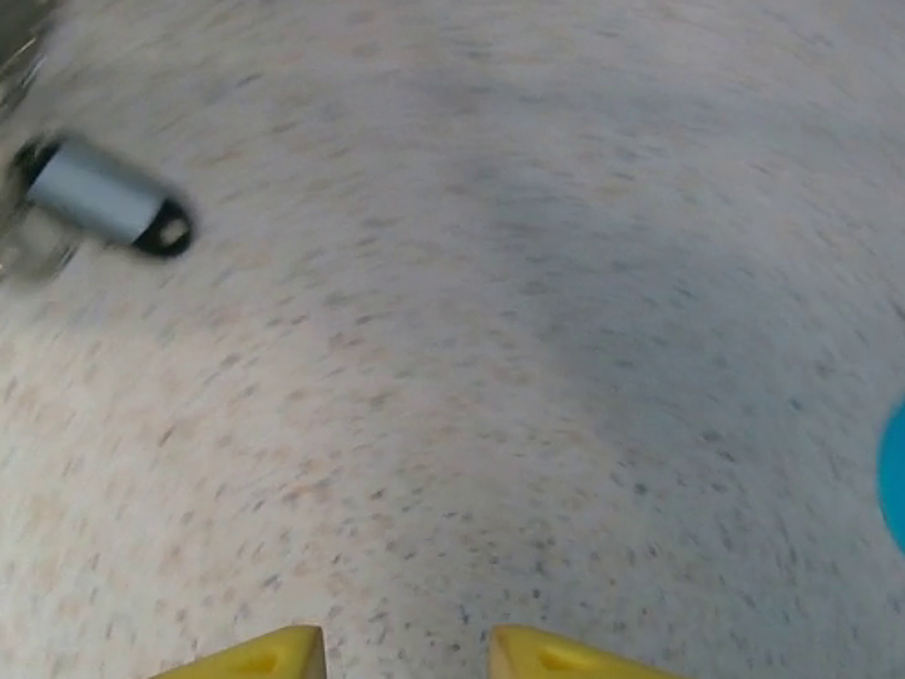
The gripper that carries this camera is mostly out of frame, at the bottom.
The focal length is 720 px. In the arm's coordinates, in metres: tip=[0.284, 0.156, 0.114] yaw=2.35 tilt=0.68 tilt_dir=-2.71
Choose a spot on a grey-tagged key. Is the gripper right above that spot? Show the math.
Grey-tagged key: at (103, 199)
Going straight down, the gripper lands at: (303, 592)
Offset right in the image ≈ -0.057 m
Offset up in the image ≈ 0.107 m
Image right, in the arm's axes = (cos(yaw), sin(yaw)) = (cos(2.35), sin(2.35)) = (-0.703, 0.711)
Image up, in the arm's axes = (-sin(yaw), cos(yaw)) = (-0.711, -0.703)
Move = offset right * image right + offset up * image up = -0.057 * (-0.703, 0.711) + 0.107 * (-0.711, -0.703) = (-0.036, -0.116) m
Goal = tip + move = (0.284, 0.156) + (-0.036, -0.116) = (0.248, 0.040) m
Length of the move = sqrt((-0.036)^2 + (-0.116)^2) = 0.121 m
Lined up (within 0.02 m)? 0.121 >= 0.02, so no
